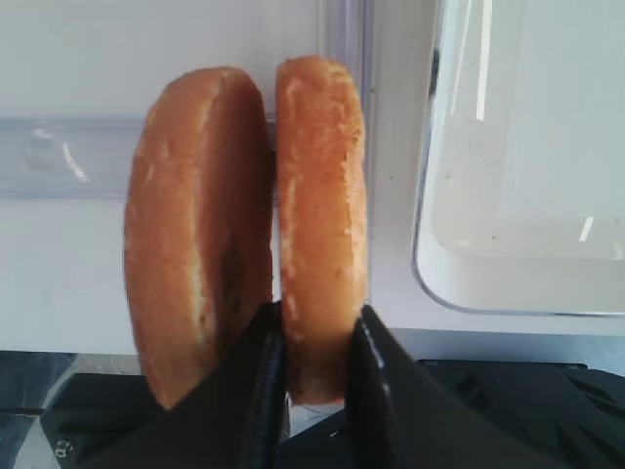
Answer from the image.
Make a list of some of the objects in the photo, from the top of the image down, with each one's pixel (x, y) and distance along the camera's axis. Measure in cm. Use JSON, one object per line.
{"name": "clear plastic tray", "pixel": [79, 80], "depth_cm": 17.7}
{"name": "clear plastic tray", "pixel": [522, 205], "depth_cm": 19.2}

